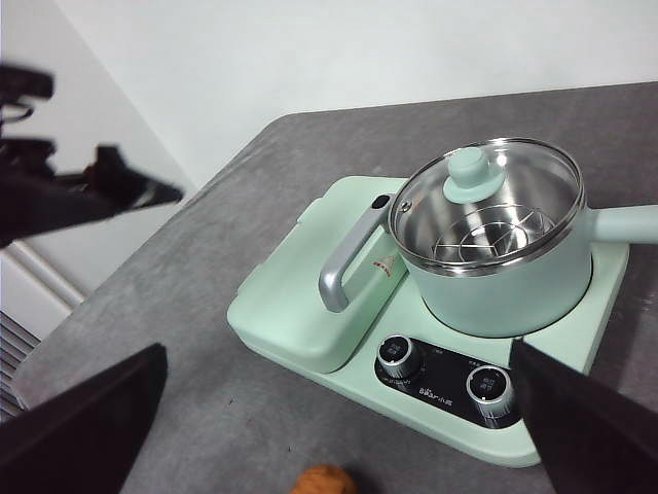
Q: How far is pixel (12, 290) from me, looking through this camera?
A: 1.31 m.
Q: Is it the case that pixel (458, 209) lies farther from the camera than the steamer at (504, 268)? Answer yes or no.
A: Yes.
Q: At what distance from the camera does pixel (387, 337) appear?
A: 0.42 m.
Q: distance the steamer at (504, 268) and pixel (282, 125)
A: 0.85 m.
